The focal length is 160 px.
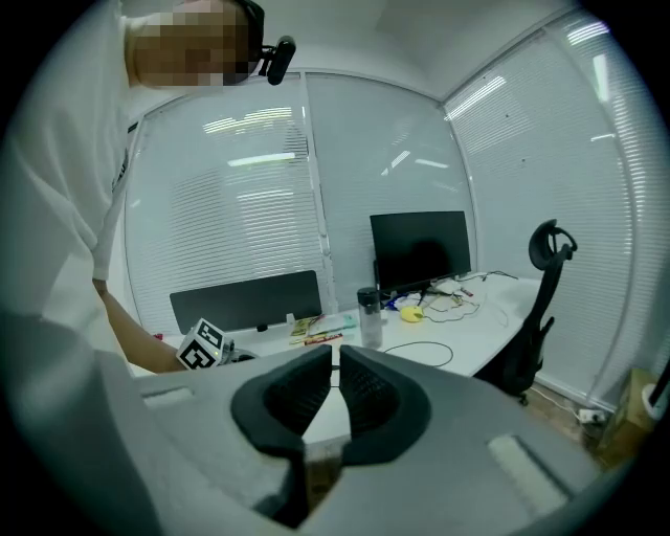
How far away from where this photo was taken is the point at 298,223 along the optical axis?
766 millimetres

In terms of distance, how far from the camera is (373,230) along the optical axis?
70.1 cm

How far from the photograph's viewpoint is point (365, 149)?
81.9 centimetres

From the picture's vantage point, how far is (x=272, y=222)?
0.74 m

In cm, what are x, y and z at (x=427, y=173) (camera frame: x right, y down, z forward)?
(64.8, -66.2, 93.0)

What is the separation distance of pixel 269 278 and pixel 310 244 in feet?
0.86

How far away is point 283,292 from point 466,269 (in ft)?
3.44

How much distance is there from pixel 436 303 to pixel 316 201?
2.639 ft

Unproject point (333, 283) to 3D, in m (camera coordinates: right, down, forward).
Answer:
(-0.012, 0.085, 0.814)

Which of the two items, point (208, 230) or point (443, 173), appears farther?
point (443, 173)

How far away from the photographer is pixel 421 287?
2.865 ft

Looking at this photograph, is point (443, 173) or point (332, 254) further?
point (443, 173)

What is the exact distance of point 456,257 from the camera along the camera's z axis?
0.78 m

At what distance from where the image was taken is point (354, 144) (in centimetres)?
80.2

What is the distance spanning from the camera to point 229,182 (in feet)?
2.21

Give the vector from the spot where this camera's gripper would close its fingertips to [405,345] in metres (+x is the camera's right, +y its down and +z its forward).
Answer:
(0.237, 0.208, 0.358)

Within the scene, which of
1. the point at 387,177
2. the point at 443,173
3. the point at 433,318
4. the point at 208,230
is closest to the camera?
the point at 433,318

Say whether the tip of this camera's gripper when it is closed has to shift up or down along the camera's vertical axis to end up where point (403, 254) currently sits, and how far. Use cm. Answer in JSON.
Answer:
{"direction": "up", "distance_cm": 11.1}

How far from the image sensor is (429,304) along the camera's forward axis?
0.73 meters

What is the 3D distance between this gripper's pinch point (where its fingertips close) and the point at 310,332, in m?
0.57

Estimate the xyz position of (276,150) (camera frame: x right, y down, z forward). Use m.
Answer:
(-0.319, -0.632, 0.713)

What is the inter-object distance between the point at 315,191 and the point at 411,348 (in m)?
0.80

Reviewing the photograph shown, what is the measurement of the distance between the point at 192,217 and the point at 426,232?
4.021ft

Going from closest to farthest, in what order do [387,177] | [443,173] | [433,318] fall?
[433,318] < [387,177] < [443,173]

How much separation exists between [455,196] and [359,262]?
3.229ft

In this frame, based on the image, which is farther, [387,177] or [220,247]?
[387,177]

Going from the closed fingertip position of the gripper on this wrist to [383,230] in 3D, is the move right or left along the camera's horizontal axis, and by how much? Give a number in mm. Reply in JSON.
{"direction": "right", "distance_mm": 229}
